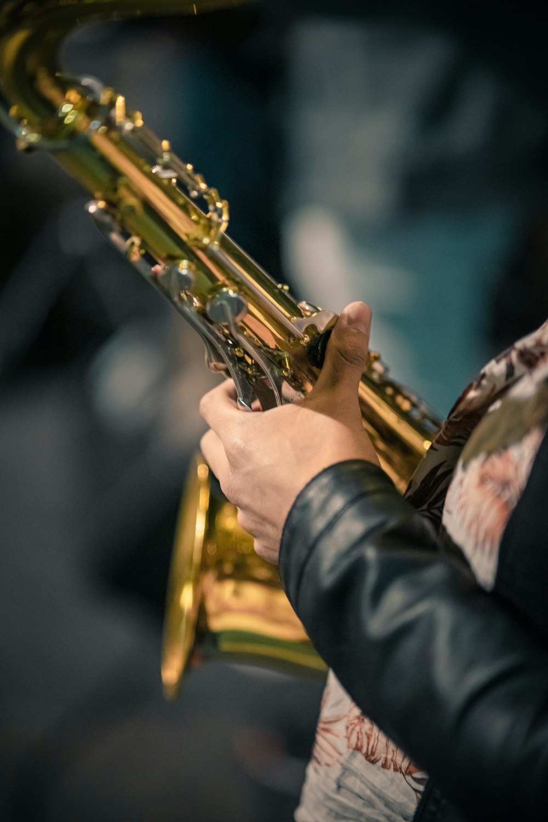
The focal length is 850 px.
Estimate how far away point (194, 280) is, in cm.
75.0
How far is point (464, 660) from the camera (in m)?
0.545
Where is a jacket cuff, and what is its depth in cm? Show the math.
Position in the image: (324, 512)
Endpoints: (280, 576), (367, 461)
Size in pixels = √((367 - 280)² + (576 - 461)²) = 144 px
Actual size ≈ 10.5 cm
Depth = focal length × actual size / size in pixels = 850 × 10.5 / 144 = 62.0 cm
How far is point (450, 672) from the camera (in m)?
0.545
